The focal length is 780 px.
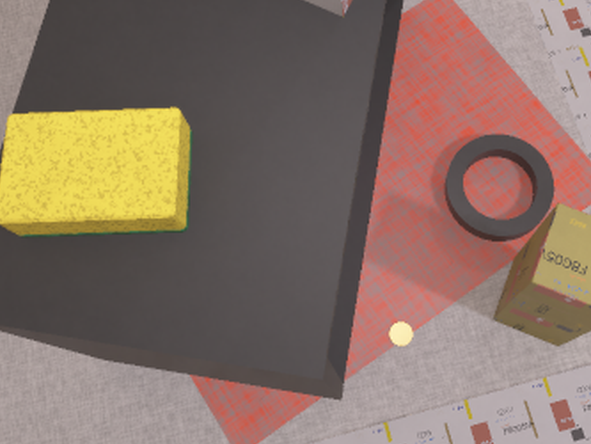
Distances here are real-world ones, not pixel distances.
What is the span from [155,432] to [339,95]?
420 mm

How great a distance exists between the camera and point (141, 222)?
49.8 centimetres

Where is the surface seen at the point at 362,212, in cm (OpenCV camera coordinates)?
(7.1, -1.1, 81.3)

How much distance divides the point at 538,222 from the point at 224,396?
358 millimetres

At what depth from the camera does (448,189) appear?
80.0 cm

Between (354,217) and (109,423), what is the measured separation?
0.314 metres

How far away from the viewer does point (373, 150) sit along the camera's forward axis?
829mm

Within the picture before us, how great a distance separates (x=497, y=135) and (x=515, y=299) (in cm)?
21.7

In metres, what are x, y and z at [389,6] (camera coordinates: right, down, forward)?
(0.108, -0.246, 0.871)

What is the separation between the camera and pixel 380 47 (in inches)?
33.83

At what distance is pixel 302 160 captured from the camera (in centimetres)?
52.7

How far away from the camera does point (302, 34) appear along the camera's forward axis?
1.810 feet

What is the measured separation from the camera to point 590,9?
1.633 metres

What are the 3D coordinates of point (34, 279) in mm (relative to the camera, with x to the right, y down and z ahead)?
(-168, 36, 524)

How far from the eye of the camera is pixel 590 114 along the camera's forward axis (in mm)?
1573

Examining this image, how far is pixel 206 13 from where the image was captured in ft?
1.848
